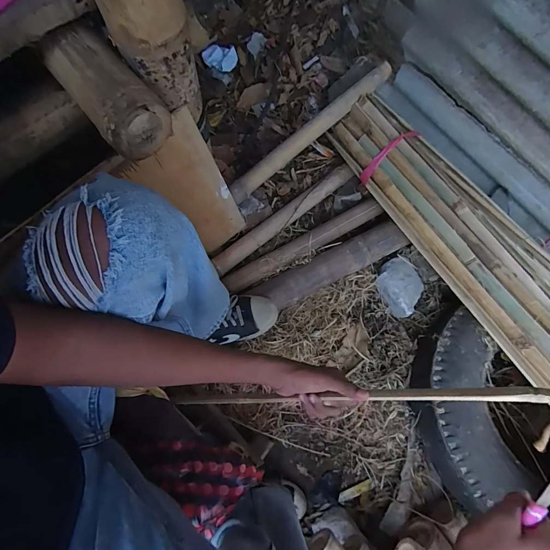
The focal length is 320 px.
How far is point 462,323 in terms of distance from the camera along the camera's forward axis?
70.8cm

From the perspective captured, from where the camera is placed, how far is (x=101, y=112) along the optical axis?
1.138ft

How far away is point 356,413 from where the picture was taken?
2.510 ft

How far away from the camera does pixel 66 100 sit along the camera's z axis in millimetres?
418

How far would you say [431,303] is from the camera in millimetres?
848

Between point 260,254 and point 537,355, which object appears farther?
point 260,254

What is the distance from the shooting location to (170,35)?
340 mm

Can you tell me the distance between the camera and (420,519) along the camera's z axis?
67.1 centimetres

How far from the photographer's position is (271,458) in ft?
2.593

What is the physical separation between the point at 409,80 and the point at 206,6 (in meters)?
0.608

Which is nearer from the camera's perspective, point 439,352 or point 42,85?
point 42,85

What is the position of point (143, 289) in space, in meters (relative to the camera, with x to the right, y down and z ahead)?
(-0.134, 0.015, 0.325)

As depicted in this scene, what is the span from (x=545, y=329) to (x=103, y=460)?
0.770 metres

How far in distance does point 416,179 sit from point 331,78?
0.455 m

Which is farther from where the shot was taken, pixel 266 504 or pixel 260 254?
pixel 260 254

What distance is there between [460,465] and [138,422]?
59.0cm

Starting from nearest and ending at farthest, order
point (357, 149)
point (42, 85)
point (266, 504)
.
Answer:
point (42, 85), point (266, 504), point (357, 149)

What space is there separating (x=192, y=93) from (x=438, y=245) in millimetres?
583

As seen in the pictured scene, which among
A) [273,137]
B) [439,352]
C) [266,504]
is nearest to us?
[266,504]

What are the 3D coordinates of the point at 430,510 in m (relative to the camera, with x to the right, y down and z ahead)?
(0.342, 0.517, 0.704)

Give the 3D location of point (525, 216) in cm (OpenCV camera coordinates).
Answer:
(62.2, -14.4, 79.6)

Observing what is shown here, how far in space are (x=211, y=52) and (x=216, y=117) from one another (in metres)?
0.210

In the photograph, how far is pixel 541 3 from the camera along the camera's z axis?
56.0 centimetres
